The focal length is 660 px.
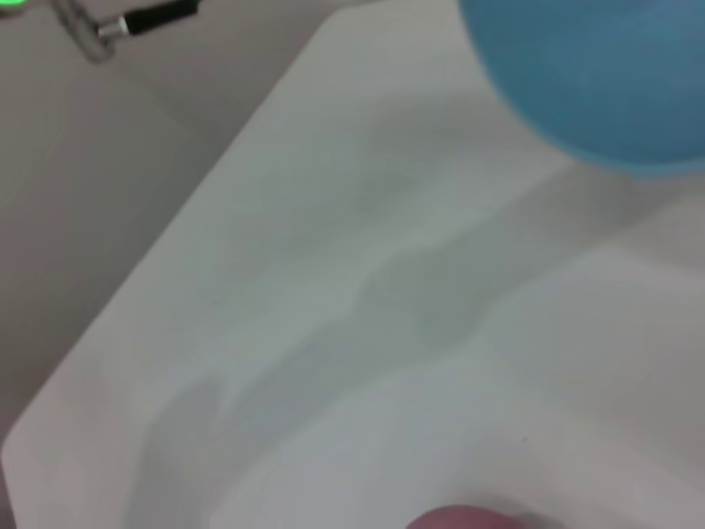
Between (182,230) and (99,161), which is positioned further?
(99,161)

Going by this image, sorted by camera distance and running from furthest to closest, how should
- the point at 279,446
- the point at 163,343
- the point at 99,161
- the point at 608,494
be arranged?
1. the point at 99,161
2. the point at 163,343
3. the point at 279,446
4. the point at 608,494

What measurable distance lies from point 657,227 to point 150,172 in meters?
0.99

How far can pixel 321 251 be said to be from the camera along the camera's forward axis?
491 millimetres

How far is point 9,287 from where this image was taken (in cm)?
120.1

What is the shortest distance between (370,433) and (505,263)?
115mm

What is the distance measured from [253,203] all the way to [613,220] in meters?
0.36

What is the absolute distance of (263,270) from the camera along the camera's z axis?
0.53m

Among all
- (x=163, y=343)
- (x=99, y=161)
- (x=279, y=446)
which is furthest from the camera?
(x=99, y=161)

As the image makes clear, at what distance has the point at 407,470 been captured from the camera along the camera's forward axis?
1.051 ft

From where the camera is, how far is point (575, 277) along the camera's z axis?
1.065ft

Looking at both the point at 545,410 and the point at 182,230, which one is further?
the point at 182,230

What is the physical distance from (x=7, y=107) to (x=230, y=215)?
2.118ft

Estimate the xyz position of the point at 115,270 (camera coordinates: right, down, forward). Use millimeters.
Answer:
(-449, 8, 1231)

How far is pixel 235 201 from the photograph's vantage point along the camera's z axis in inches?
25.44

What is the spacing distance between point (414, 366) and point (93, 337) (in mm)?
433

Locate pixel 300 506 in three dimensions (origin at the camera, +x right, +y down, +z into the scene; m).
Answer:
(-0.031, 0.126, 0.351)

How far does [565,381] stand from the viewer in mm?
293

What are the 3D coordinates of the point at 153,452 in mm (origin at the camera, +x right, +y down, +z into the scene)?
(-146, 132, 476)

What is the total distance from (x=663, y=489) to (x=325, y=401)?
19.6cm

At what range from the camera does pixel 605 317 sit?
0.30 meters

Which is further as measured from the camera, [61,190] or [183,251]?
[61,190]

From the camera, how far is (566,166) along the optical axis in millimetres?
376
